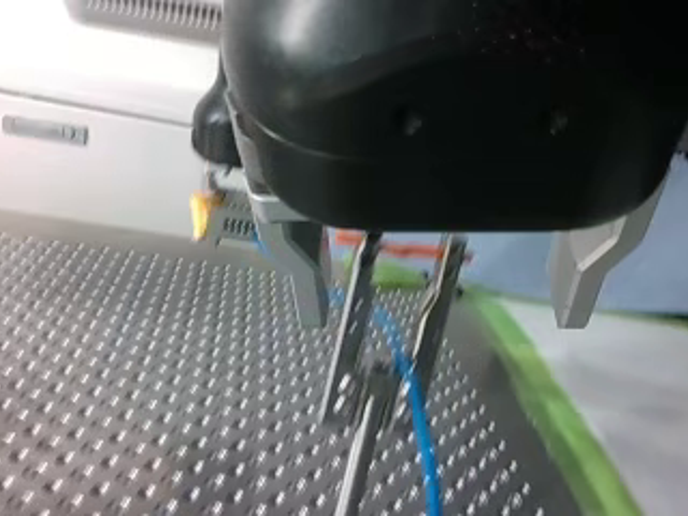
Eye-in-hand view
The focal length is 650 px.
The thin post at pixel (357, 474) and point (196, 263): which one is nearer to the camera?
thin post at pixel (357, 474)
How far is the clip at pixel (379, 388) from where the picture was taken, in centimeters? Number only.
19.7
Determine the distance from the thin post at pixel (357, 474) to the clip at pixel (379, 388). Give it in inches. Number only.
1.2
